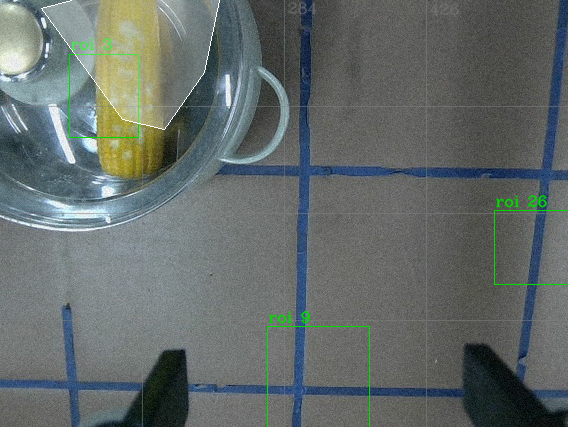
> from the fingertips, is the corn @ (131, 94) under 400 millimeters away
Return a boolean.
true
